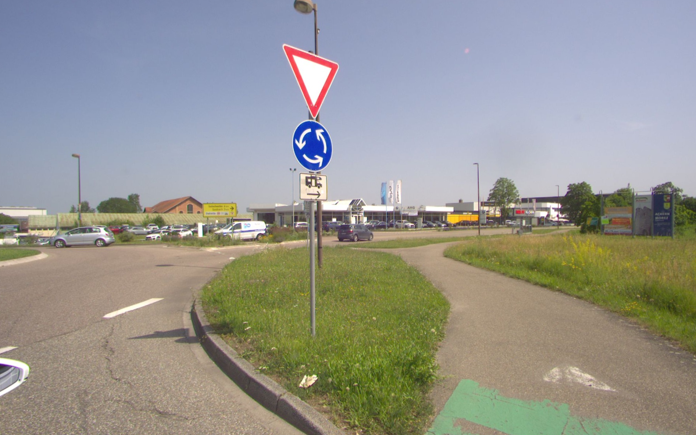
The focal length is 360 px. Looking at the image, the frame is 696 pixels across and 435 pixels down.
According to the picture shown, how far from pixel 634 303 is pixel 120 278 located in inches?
467

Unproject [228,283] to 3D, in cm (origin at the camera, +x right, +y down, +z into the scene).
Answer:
(-263, 141, 794)

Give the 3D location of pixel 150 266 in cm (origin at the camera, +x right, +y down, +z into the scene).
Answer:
(-704, 166, 1282)

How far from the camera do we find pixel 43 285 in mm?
8545

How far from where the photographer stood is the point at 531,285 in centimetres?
906

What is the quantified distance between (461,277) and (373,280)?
2.96 meters

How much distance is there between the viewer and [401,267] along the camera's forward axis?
39.0 feet

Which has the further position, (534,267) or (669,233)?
(669,233)

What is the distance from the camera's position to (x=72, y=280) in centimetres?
934

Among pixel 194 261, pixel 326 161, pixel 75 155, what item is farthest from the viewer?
pixel 75 155

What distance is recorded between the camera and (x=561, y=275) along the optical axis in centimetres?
890

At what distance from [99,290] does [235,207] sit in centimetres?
1857

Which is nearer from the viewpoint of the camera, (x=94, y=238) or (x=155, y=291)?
(x=155, y=291)

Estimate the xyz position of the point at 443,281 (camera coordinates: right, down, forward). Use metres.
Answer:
(2.60, 1.68, 9.78)

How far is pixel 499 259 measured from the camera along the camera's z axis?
1270 centimetres

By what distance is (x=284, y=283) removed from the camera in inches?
308

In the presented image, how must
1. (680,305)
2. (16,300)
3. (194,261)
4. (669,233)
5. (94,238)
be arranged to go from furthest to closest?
(669,233) > (94,238) > (194,261) > (16,300) > (680,305)

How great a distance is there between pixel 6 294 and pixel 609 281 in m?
13.0

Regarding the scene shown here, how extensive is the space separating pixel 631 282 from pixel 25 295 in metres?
13.2

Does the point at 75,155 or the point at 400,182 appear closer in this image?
the point at 75,155

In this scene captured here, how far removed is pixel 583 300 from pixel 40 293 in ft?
36.7

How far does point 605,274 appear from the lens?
8149 millimetres

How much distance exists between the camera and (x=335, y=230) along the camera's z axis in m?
45.0
